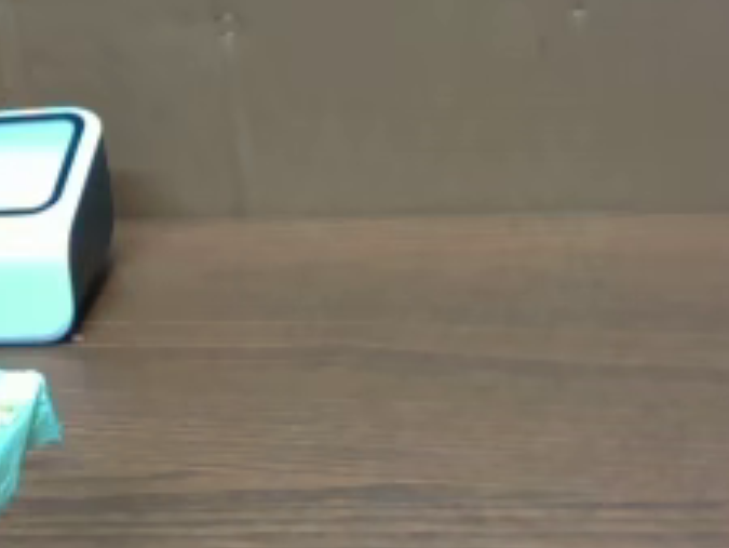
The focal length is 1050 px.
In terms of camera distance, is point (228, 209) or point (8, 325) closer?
point (8, 325)

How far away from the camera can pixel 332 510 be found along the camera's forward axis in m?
0.399

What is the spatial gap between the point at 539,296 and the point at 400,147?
13.4 centimetres

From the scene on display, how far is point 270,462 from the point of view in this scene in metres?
0.426

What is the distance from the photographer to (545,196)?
62.5cm

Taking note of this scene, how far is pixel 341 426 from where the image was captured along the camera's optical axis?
0.446m

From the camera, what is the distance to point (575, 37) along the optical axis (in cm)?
58.2

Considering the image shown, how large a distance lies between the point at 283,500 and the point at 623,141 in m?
0.308

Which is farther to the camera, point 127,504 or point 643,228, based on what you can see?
point 643,228

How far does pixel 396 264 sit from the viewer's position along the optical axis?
579mm

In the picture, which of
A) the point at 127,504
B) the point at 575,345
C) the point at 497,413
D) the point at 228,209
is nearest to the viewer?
the point at 127,504

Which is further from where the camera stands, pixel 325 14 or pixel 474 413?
pixel 325 14

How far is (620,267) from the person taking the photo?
56.1 centimetres

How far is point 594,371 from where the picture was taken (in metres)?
0.477

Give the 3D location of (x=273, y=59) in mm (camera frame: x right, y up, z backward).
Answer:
(-53, 124, -606)

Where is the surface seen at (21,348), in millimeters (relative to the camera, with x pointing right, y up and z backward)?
(-175, -38, -517)

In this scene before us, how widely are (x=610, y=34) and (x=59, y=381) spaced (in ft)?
1.105

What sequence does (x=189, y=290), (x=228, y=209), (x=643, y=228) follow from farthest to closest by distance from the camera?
(x=228, y=209)
(x=643, y=228)
(x=189, y=290)

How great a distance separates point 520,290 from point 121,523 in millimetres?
242

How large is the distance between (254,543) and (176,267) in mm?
240

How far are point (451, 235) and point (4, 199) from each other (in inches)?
9.78

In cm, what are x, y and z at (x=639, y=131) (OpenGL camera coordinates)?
(14.5, 7.8, -60.0)

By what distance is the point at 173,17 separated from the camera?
60.1 cm
